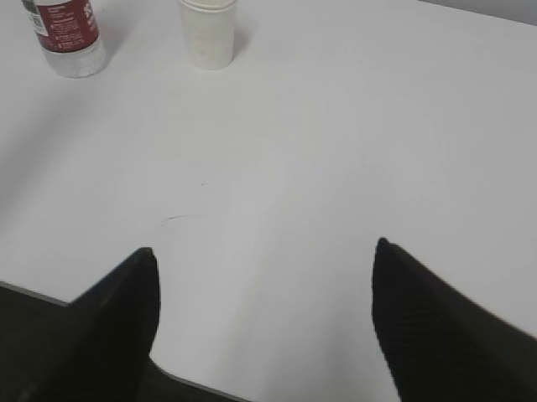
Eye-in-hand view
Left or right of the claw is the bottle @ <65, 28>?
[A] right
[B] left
B
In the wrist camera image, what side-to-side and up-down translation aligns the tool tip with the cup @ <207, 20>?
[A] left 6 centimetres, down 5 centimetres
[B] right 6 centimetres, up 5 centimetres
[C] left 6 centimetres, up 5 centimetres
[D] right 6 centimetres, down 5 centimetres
C
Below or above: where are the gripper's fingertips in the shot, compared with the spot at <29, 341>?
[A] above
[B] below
A
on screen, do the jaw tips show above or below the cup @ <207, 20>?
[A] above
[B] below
B
